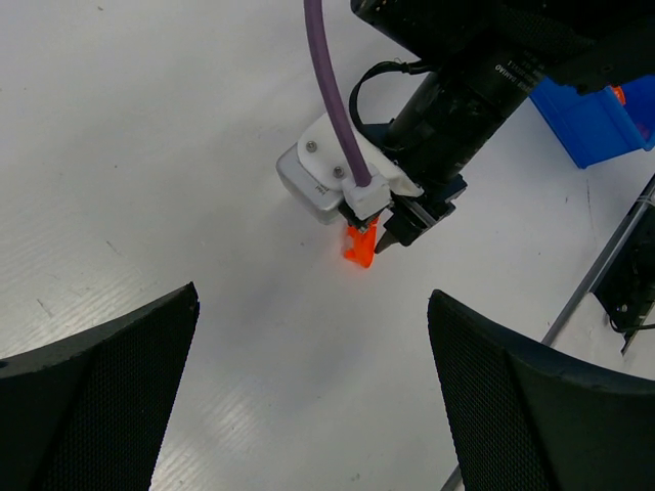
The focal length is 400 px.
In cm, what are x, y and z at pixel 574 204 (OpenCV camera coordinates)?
(33.5, -5.9, 53.5)

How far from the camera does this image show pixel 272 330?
360 millimetres

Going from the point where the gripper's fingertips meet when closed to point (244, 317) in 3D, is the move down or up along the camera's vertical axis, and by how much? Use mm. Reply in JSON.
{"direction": "down", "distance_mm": 43}

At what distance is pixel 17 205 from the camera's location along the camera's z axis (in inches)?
11.84

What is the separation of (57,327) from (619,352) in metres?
0.643

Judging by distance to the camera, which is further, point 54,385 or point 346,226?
point 346,226

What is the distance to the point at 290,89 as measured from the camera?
0.399m

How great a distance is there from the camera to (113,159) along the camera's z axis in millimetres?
330

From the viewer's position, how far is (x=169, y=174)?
1.132ft

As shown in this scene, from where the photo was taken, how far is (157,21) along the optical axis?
0.360 m

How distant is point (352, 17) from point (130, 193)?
305 mm

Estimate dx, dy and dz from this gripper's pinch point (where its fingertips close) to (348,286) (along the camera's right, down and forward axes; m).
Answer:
(0.028, 0.020, 0.244)

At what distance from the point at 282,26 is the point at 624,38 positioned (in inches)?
12.86

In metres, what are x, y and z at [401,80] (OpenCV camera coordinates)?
(0.086, -0.191, 0.453)

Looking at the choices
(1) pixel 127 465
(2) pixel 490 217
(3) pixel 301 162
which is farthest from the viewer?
(2) pixel 490 217

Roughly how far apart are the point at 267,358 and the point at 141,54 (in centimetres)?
29.1

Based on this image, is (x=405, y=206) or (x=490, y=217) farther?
(x=490, y=217)

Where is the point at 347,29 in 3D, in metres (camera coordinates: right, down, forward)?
(0.023, -0.240, 0.436)

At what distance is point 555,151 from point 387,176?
44.1cm

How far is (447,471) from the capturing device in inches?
16.01

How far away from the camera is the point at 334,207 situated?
198 mm

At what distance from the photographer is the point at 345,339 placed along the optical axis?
385mm

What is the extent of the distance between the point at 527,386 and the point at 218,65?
1.266 ft

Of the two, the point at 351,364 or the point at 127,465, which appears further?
the point at 351,364

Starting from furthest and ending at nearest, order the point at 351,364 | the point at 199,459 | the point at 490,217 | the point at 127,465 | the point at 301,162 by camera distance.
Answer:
the point at 490,217, the point at 351,364, the point at 199,459, the point at 301,162, the point at 127,465

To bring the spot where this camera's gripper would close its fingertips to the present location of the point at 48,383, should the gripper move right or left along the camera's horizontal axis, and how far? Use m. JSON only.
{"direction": "left", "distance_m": 0.044}

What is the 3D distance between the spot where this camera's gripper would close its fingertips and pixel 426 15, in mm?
146
